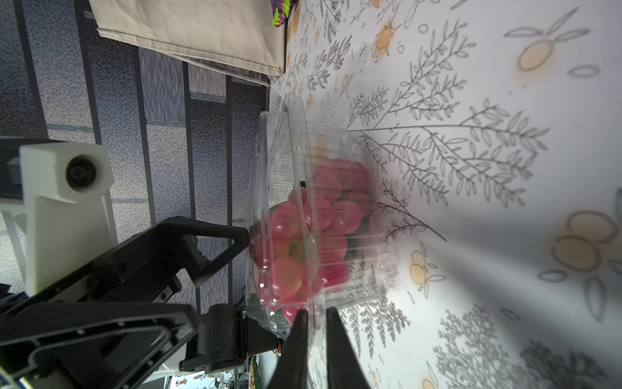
Q: Looking at the image, is the leaf seen at 523,31 situated on the gripper's left or right?
[A] right
[B] left
A: [A]
Q: From the tips of the fingers, how far forward along the approach axis is the leaf seen at 523,31?
[A] 4.4 cm
[B] 2.7 cm
[C] 7.3 cm
A: [B]
